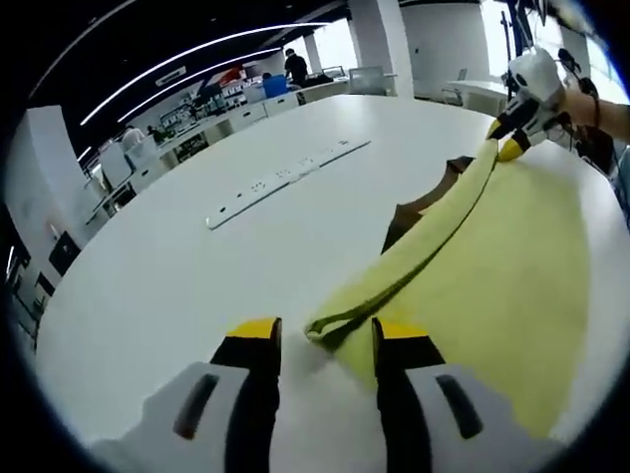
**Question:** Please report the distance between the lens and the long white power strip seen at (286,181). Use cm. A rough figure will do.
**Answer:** 29 cm

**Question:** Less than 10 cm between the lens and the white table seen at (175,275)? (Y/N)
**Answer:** N

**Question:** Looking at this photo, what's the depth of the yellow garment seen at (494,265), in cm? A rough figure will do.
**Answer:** 11 cm

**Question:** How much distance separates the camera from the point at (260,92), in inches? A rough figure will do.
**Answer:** 82 in

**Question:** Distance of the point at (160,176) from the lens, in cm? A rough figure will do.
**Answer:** 155 cm

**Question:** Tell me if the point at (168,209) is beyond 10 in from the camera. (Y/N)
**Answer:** Y

